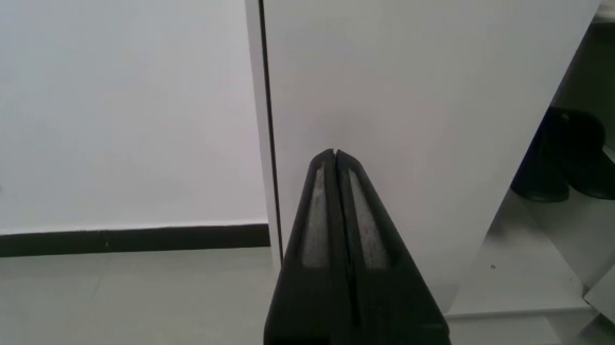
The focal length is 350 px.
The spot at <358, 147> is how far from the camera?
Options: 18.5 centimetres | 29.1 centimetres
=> 29.1 centimetres
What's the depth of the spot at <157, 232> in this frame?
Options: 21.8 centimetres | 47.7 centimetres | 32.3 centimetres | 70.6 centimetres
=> 70.6 centimetres
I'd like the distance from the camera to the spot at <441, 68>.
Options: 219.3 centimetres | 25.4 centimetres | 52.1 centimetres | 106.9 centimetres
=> 25.4 centimetres
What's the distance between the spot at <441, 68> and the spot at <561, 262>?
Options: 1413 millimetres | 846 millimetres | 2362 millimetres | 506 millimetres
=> 506 millimetres
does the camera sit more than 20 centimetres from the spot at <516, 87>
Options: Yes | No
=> Yes
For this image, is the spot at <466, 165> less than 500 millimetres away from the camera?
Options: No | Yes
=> Yes
